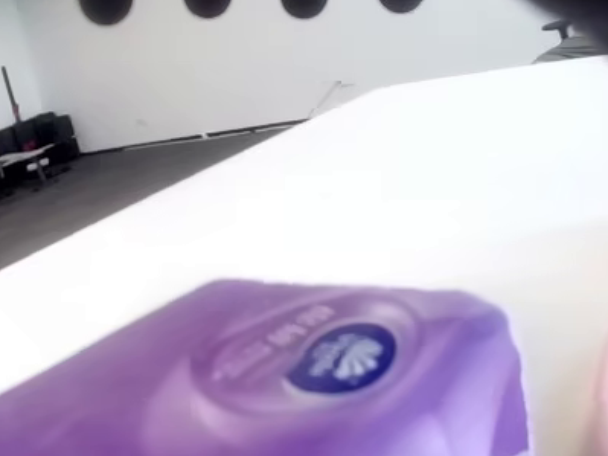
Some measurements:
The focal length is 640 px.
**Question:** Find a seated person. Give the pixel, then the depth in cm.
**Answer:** not in the image

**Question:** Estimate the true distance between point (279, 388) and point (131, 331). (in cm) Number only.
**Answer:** 5.7

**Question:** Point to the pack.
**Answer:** (262, 409)

